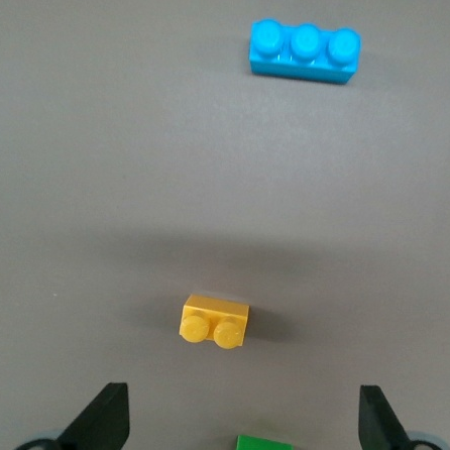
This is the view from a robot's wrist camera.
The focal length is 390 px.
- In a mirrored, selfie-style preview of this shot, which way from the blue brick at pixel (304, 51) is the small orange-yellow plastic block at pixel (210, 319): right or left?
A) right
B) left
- A
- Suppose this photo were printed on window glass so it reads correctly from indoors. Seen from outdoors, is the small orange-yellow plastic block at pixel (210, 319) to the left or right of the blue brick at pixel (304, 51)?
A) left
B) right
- B
